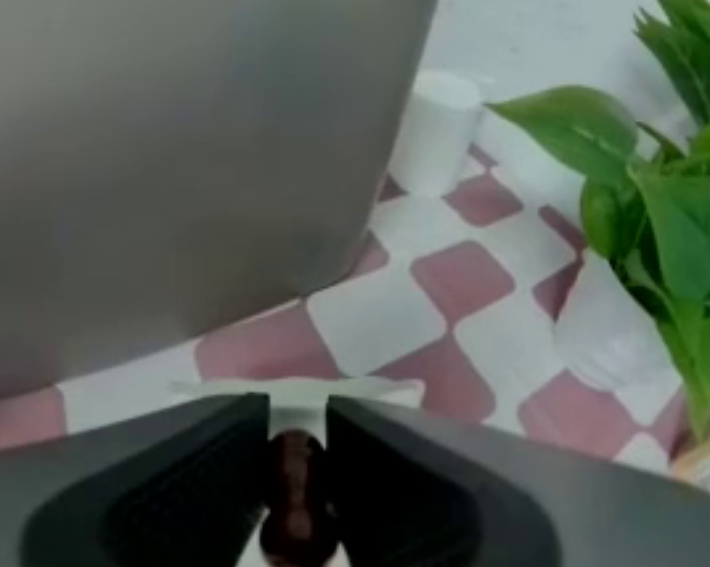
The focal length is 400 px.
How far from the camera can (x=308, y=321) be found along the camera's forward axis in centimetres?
29.1

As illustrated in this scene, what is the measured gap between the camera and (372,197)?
24.4cm

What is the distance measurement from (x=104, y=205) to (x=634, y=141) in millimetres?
253

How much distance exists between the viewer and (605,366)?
0.866 feet

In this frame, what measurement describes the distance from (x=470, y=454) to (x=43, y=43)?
15.1 centimetres

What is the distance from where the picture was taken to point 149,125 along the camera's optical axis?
0.12 meters

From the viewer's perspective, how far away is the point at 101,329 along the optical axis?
0.20m

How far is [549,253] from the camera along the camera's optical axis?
37.3 centimetres

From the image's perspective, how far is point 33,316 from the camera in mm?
165

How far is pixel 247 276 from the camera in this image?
23.8 centimetres

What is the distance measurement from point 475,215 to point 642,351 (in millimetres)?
202

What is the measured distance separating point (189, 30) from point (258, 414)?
0.12 m

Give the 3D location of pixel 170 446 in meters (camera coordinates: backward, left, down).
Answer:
(-0.075, 0.036, 0.034)

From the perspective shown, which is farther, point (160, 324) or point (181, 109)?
point (160, 324)

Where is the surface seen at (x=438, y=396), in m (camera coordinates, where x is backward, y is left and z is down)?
(-0.273, -0.056, 0.076)

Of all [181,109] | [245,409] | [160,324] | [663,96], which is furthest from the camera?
[663,96]

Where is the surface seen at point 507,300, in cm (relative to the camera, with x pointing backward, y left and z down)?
(-33.1, -12.6, 1.7)

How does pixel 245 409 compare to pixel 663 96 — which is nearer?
pixel 245 409

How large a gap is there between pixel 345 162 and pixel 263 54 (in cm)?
8.3

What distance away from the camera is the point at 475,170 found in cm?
43.8

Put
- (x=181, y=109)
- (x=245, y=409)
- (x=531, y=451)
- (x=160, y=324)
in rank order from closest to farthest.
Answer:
(x=531, y=451) < (x=245, y=409) < (x=181, y=109) < (x=160, y=324)

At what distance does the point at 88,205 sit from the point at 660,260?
0.817ft

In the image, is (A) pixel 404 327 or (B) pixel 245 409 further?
(A) pixel 404 327
